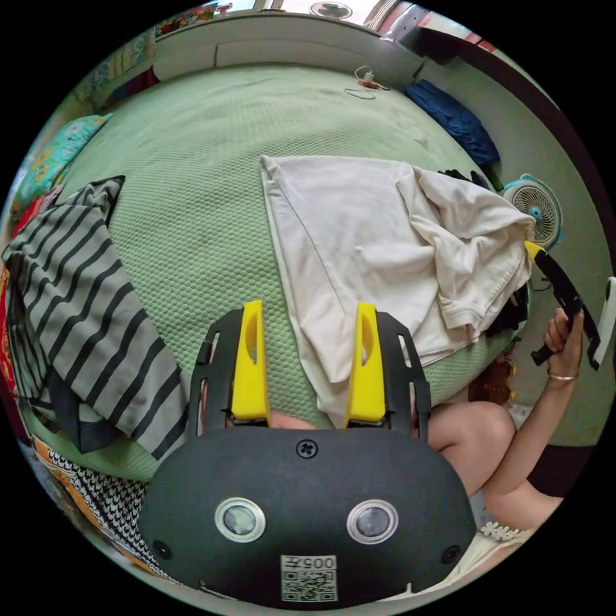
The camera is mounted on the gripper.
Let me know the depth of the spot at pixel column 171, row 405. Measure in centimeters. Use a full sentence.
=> Looking through the camera, the spot at pixel column 171, row 405 is about 14.2 cm away.
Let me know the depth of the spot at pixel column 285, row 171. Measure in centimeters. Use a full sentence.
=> Looking through the camera, the spot at pixel column 285, row 171 is about 21.9 cm away.
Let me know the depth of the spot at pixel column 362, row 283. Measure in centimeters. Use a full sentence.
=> Looking through the camera, the spot at pixel column 362, row 283 is about 22.2 cm away.
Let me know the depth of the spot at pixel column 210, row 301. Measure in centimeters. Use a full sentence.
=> Looking through the camera, the spot at pixel column 210, row 301 is about 18.3 cm away.
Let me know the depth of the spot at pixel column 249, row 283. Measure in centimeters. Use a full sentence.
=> Looking through the camera, the spot at pixel column 249, row 283 is about 19.6 cm away.
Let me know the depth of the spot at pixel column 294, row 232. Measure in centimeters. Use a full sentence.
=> Looking through the camera, the spot at pixel column 294, row 232 is about 21.1 cm away.
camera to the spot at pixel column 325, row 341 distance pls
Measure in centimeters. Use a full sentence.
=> The estimated depth of the spot at pixel column 325, row 341 from the camera is 19.7 cm.
